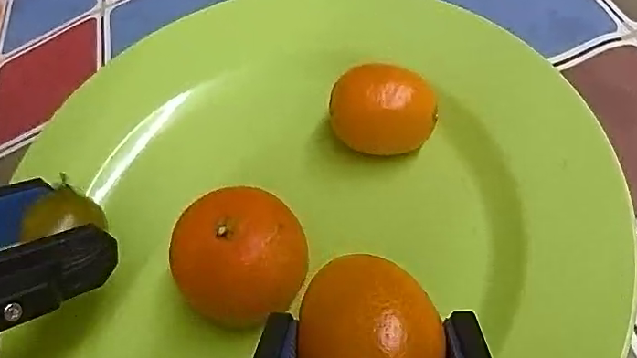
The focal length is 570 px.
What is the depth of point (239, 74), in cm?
21.7
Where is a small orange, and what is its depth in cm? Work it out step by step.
Location: (383, 107)
Edge pixels: (328, 110), (437, 110)
Span in the image = 437 − 328 = 109 px
Physical span ≈ 3.5 cm
Distance from the camera = focal length × physical span ÷ span in the image = 570 × 3.5 ÷ 109 = 18.3 cm
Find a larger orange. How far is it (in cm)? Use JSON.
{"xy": [239, 256], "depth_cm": 14.7}
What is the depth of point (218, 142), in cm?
20.6
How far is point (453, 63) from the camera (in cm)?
20.0
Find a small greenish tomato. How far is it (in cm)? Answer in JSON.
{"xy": [61, 212], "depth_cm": 14.9}
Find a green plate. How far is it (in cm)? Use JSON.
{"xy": [509, 205], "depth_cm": 17.2}
